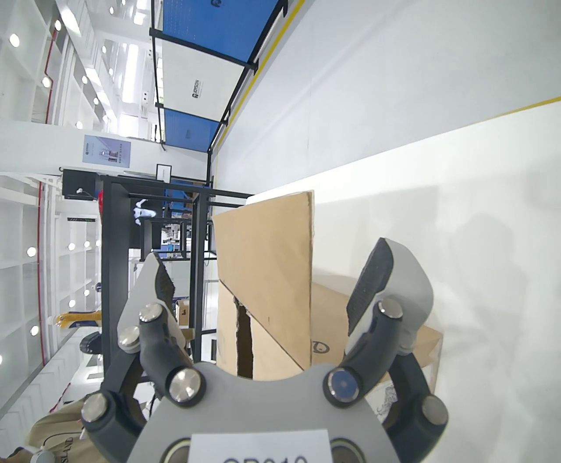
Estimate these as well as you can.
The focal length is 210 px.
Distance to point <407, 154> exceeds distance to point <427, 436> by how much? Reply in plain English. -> About 0.196 m.
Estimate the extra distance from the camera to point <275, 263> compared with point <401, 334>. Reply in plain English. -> Looks like 0.094 m.
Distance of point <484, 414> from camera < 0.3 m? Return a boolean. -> true
